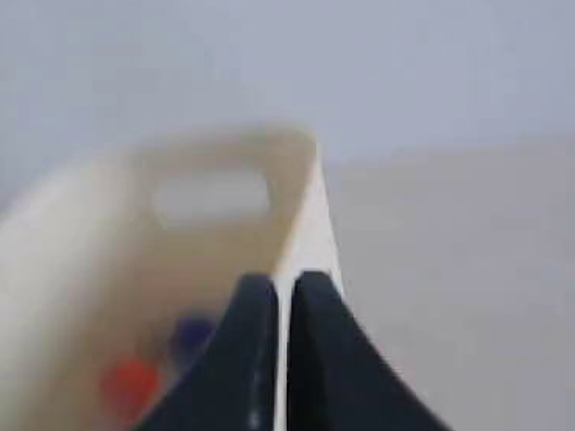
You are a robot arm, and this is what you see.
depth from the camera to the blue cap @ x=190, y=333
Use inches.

20.4 inches

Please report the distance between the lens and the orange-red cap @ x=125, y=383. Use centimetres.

49.6 centimetres

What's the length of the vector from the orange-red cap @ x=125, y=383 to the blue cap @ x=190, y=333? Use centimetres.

5.1 centimetres

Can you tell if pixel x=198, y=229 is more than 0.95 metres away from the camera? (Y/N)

N

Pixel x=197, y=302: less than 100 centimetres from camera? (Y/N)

Y

